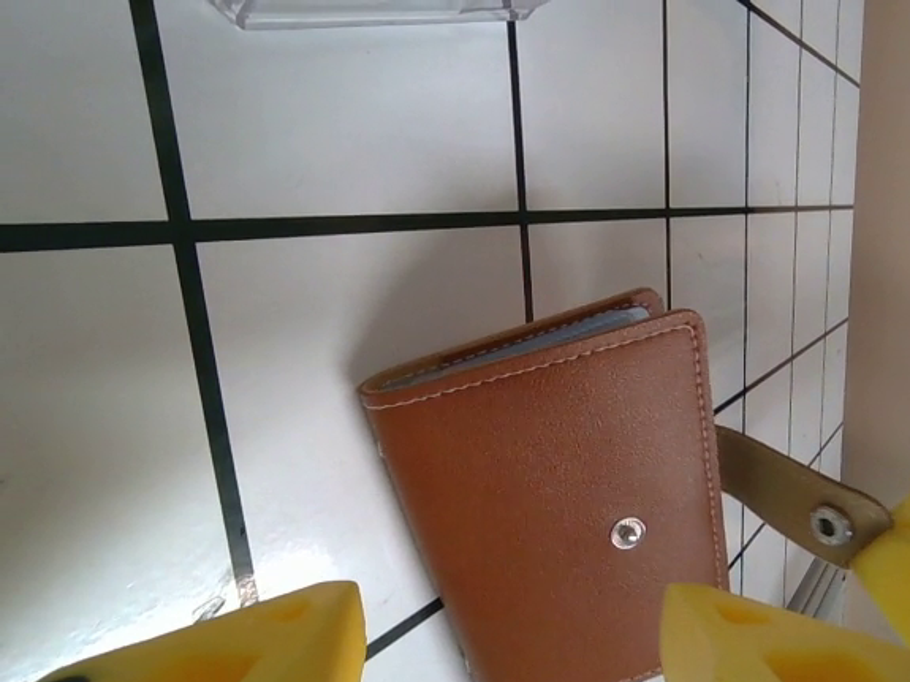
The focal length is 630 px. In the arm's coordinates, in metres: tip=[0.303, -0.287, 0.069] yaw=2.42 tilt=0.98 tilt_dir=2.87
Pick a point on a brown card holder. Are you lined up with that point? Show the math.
Brown card holder: at (549, 447)
Going straight down, the gripper lands at: (281, 532)
Error right in the picture: about 0.045 m
Error up in the picture: about 0.016 m
Picture right, in the arm's axes = (cos(yaw), sin(yaw)) = (cos(2.42), sin(2.42)) = (-0.751, 0.661)
Picture up, in the arm's axes = (-sin(yaw), cos(yaw)) = (-0.661, -0.751)
Move = error right * picture right + error up * picture up = 0.045 * (-0.751, 0.661) + 0.016 * (-0.661, -0.751) = (-0.044, 0.018) m
New position = tip + move = (0.303, -0.287) + (-0.044, 0.018) = (0.259, -0.269) m
Length of the move = sqrt((-0.044)^2 + 0.018^2) = 0.048 m
Lined up (within 0.02 m)? 0.048 >= 0.02, so no
